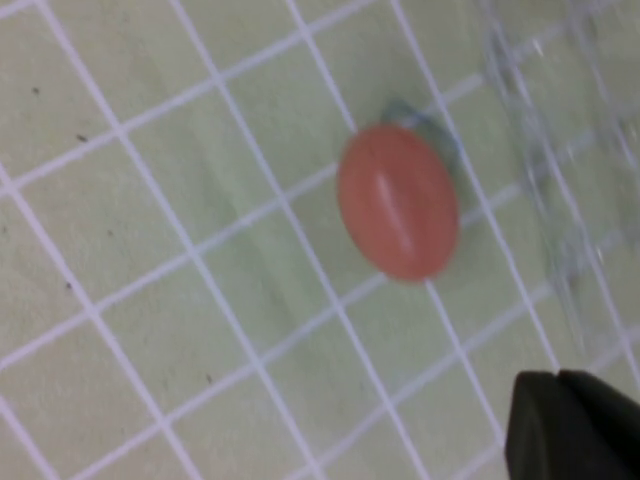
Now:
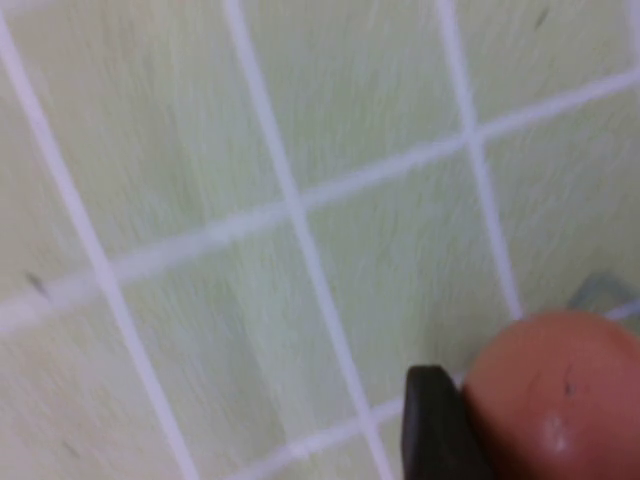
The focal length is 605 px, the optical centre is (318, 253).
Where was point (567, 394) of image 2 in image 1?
[370, 130]
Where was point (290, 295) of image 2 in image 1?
[224, 127]
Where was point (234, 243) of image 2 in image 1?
[187, 99]
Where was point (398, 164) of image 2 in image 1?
[270, 43]
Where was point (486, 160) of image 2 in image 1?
[317, 37]
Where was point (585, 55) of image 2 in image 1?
out of view
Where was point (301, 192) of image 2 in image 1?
[220, 65]
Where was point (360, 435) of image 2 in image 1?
[279, 209]
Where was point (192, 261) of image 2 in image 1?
[166, 112]
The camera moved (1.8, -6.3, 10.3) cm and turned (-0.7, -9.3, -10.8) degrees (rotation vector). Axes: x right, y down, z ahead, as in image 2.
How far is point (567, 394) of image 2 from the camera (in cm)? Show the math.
Same point in image 1: (370, 130)
Lens distortion: small
With the camera's turn undone = (370, 130) rotated by (0.7, 9.3, 10.8) degrees = (495, 140)
Shift in y = 140 - 394 = -254 px
Pixels from centre = 140 - 253 = -113 px
Depth = (focal length · move down - pixels from centre · move ahead) / shift = (605 · (-6.3) - (-113) · 10.3) / (-254) = (-3811.5 - (-1163.9)) / (-254) = -2647.6 / (-254) = 10.4 cm
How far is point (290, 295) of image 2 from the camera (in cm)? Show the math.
Same point in image 1: (224, 127)
Lens distortion: small
With the camera's turn undone = (224, 127) rotated by (0.7, 9.3, 10.8) degrees = (348, 114)
Shift in y = 114 - 295 = -181 px
Pixels from centre = 114 - 253 = -139 px
Depth = (focal length · move down - pixels from centre · move ahead) / shift = (605 · (-6.3) - (-139) · 10.3) / (-181) = (-3811.5 - (-1431.7)) / (-181) = -2379.8 / (-181) = 13.1 cm
